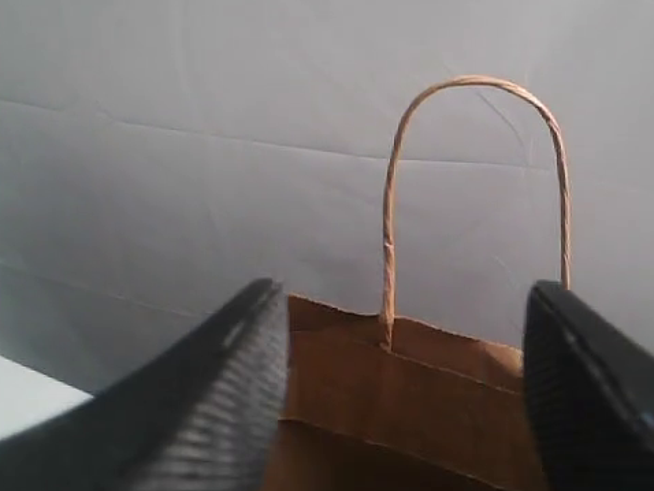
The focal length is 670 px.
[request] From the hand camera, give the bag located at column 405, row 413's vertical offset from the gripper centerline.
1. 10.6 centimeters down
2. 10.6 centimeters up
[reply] 1
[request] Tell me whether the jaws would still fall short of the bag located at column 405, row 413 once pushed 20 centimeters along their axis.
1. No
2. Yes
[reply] 1
